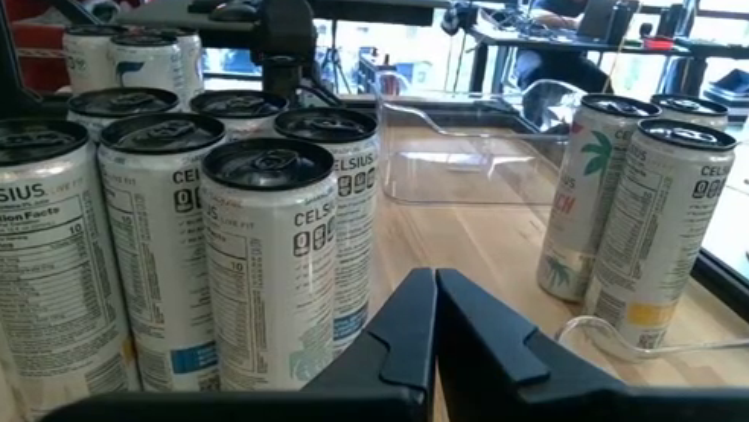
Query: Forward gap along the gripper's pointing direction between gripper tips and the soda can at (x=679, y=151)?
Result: approx. 17.4 cm
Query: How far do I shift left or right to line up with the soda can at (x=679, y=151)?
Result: 14.9 cm to the right
